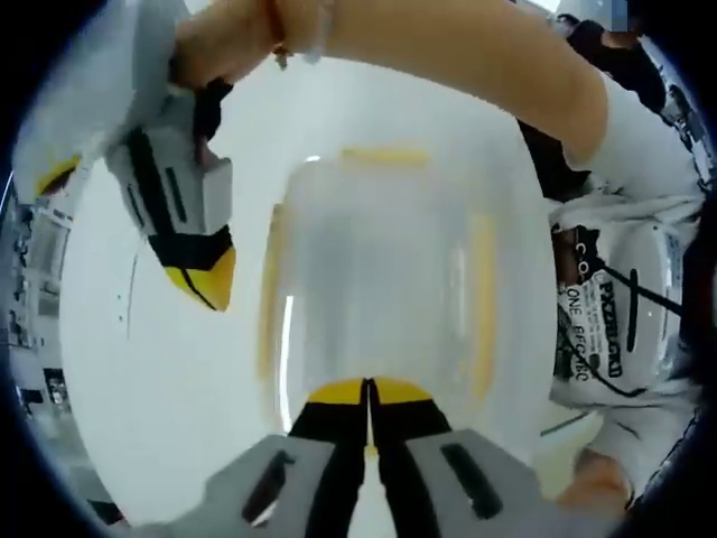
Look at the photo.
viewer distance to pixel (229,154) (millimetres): 260
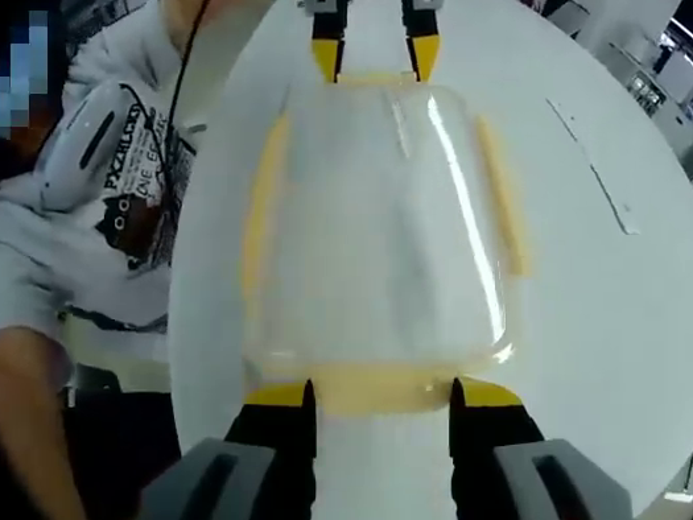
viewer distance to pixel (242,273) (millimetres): 242
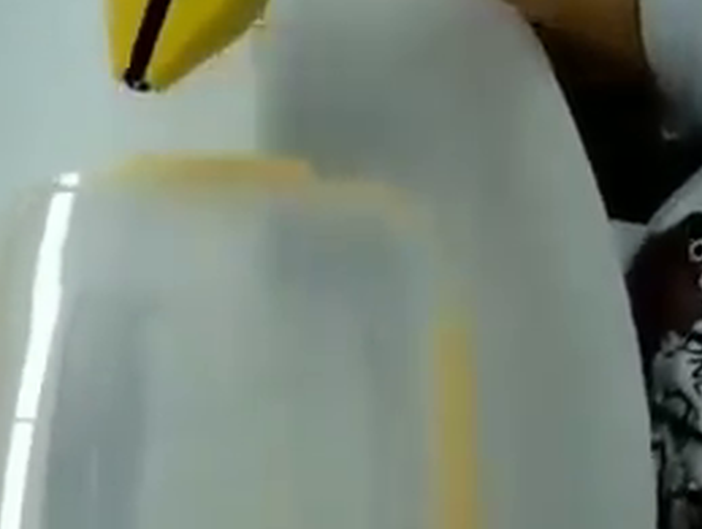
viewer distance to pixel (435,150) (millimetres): 295
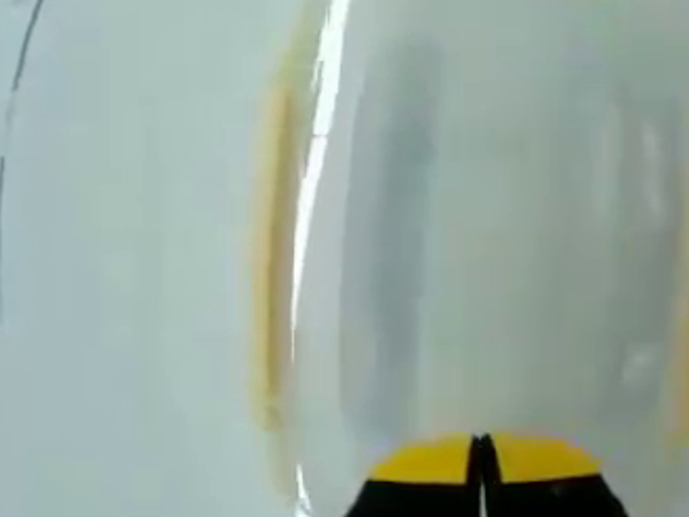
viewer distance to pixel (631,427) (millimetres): 178
